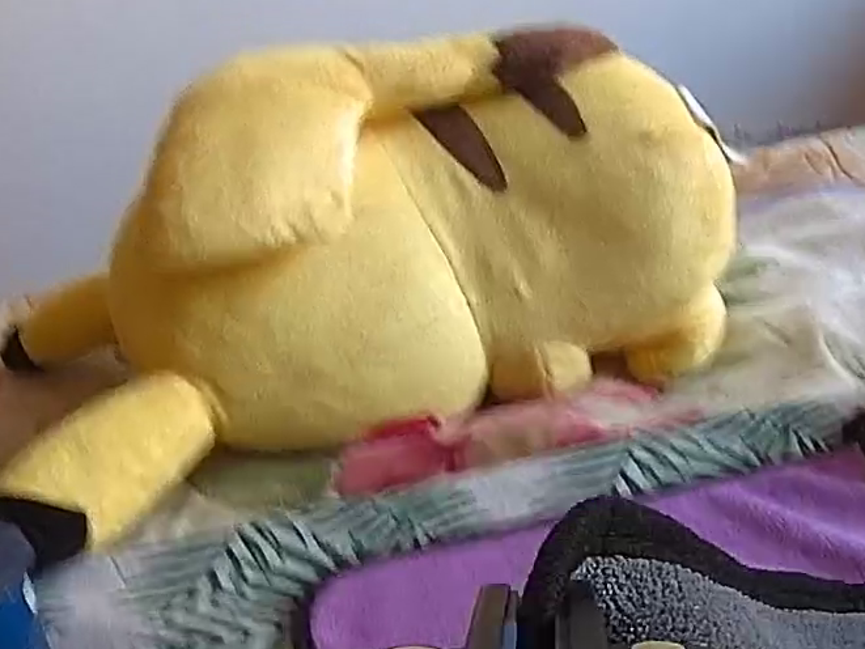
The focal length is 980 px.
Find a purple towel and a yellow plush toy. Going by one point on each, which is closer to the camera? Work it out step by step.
Purple towel: at (829, 516), depth ≈ 42.1 cm
Yellow plush toy: at (355, 238), depth ≈ 51.7 cm
Depths: 42.1 < 51.7
Closer: purple towel
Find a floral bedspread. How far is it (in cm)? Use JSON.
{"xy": [835, 262], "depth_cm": 75.0}
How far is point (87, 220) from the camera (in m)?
1.46
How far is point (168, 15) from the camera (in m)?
1.36
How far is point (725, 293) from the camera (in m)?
0.71
